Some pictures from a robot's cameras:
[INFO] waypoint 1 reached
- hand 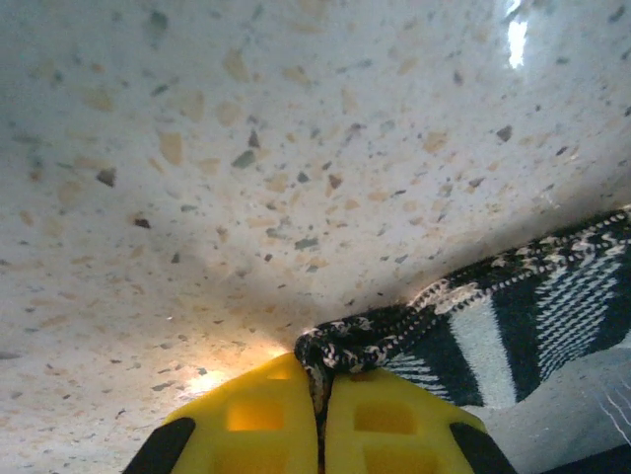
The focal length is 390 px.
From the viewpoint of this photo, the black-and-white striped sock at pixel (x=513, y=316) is 0.085 meters away.
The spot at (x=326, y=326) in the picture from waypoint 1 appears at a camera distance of 0.085 meters.
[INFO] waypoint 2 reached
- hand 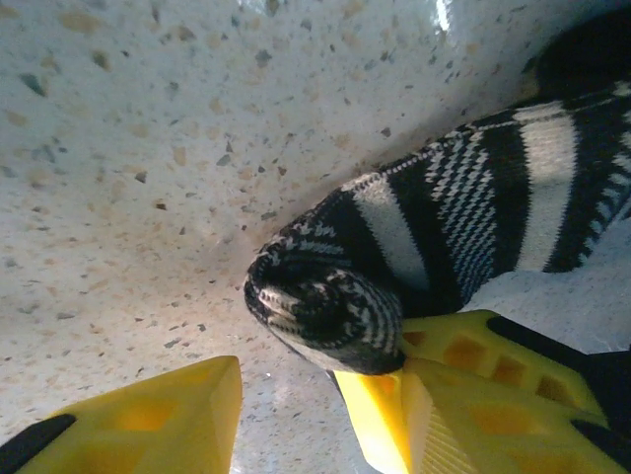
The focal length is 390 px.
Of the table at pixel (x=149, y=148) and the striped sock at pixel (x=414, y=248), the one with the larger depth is the striped sock.
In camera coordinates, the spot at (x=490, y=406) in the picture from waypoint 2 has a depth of 0.070 meters.
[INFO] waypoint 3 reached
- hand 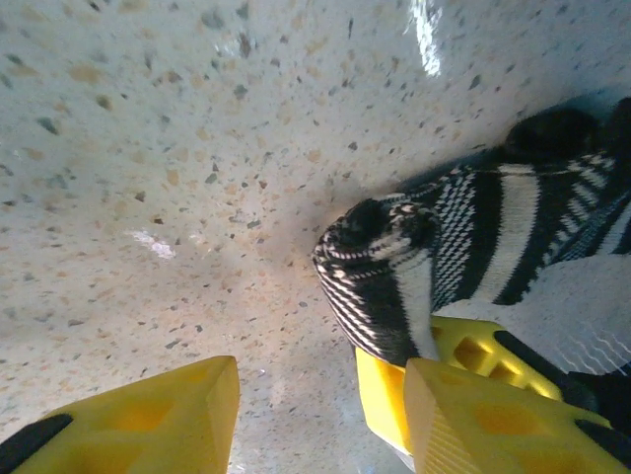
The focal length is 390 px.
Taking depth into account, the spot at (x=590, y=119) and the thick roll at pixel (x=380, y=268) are 0.098 meters apart.
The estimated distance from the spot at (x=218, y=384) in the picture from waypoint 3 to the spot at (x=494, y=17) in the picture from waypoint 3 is 0.109 meters.
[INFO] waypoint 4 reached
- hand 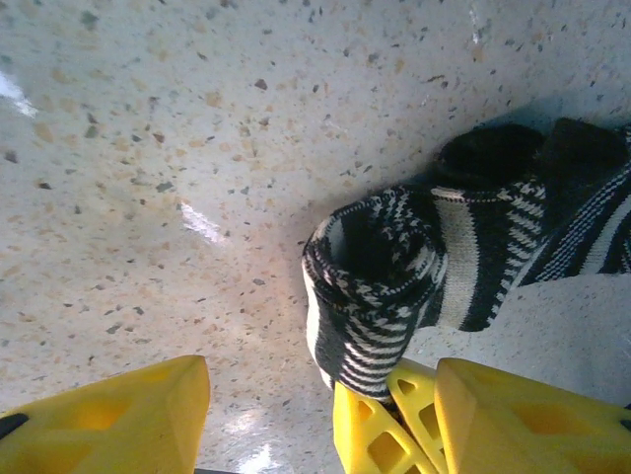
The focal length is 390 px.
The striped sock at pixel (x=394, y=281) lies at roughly 0.099 meters from the camera.
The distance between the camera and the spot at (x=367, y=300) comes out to 0.097 meters.
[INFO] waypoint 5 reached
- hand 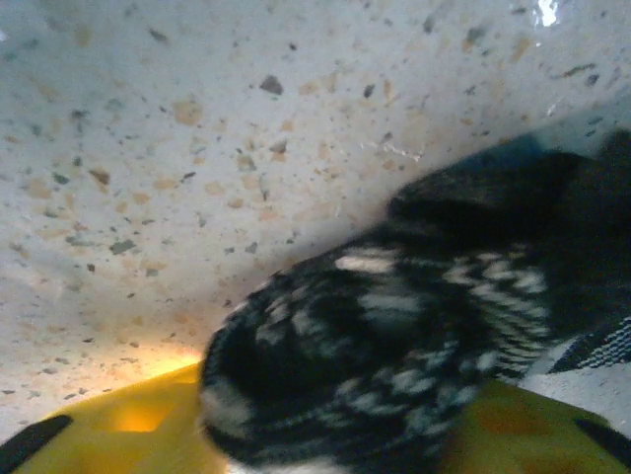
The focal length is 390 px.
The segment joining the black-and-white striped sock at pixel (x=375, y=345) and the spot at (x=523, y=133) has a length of 0.044 meters.
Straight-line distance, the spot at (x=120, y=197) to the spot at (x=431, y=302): 0.051 meters.
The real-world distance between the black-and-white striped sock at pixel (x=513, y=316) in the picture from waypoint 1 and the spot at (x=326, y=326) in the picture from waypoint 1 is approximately 0.042 meters.
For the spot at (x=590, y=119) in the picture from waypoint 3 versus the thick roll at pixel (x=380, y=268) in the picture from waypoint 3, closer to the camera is the thick roll at pixel (x=380, y=268) in the picture from waypoint 3.
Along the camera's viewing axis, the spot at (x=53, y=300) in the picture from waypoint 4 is 0.106 meters out.
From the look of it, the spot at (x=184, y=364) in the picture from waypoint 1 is 0.084 meters from the camera.
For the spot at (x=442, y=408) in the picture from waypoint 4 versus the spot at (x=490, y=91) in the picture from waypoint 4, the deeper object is the spot at (x=490, y=91) in the picture from waypoint 4.
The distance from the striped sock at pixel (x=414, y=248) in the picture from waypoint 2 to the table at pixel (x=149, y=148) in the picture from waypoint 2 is 0.074 meters.
